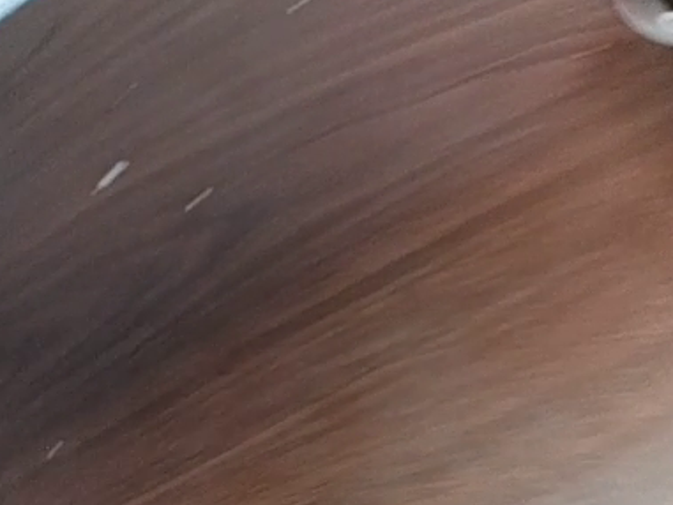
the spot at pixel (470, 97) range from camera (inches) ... 10.9
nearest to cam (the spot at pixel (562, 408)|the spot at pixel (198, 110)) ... spot at pixel (562, 408)
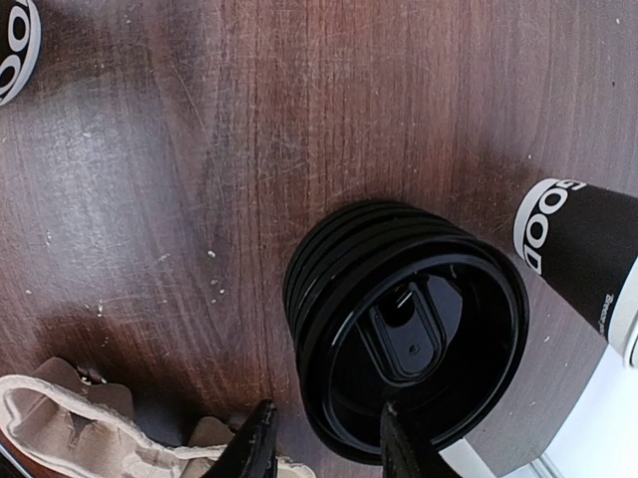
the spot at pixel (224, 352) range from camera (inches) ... 7.2
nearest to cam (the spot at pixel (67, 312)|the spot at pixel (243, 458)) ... spot at pixel (243, 458)
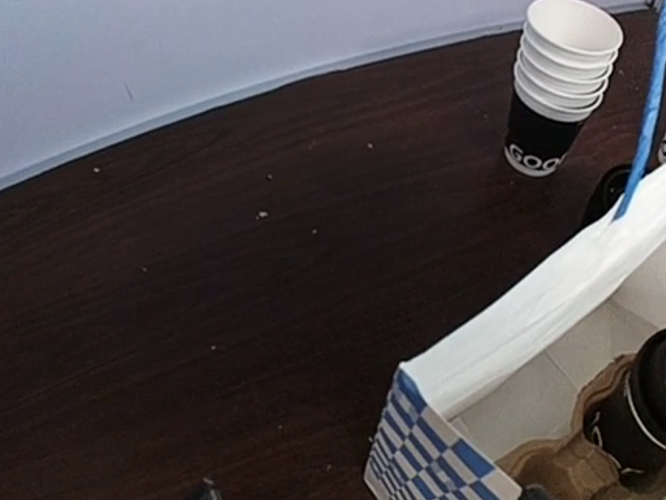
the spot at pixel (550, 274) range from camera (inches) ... 6.4
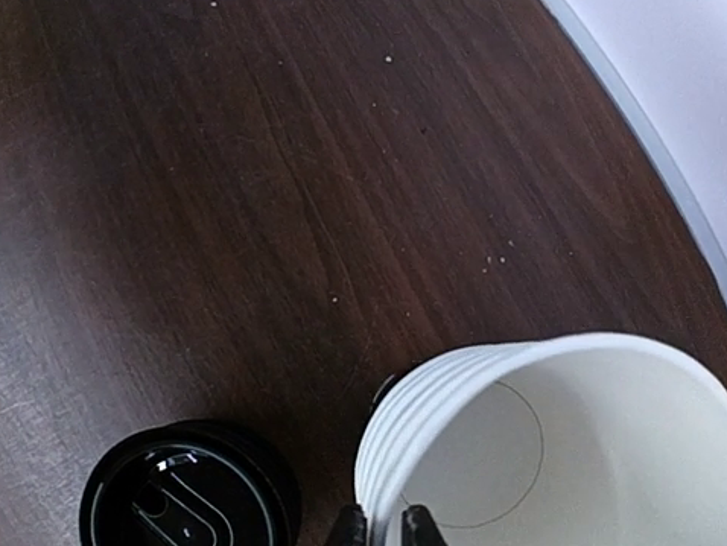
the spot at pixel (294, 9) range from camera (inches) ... 12.0
